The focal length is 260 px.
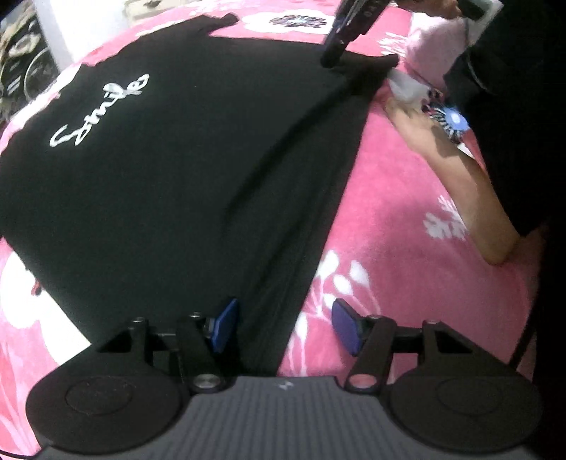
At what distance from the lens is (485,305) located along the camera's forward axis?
0.15 m

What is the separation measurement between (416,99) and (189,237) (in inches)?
10.74

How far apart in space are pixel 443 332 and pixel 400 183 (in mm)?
145

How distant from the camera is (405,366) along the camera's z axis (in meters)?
0.13

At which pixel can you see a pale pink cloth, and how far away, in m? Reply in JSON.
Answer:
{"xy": [435, 42], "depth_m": 0.224}

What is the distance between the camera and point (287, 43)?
0.33 m

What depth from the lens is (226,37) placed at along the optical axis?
0.35m

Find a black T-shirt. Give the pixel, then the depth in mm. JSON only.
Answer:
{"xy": [170, 170], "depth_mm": 197}

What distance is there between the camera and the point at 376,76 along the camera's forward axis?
0.27 meters

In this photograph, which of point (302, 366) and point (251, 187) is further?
point (251, 187)

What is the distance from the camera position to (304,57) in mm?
300

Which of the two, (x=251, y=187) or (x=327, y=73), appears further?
(x=327, y=73)

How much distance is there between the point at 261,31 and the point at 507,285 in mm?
511

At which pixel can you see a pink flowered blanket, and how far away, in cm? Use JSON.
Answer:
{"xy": [400, 219], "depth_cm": 17.9}

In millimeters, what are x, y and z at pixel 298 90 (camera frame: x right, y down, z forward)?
(17, -161, 253)

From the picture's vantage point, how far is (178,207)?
0.590 feet

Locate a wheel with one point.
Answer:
[32, 71]

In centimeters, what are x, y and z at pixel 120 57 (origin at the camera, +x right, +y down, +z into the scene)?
(-30.5, -34.5, 33.8)

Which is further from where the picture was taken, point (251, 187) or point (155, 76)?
point (155, 76)

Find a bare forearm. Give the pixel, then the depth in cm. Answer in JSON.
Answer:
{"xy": [456, 188], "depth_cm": 19.5}

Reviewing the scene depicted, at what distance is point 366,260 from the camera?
16.4cm

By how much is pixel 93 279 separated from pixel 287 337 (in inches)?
5.57
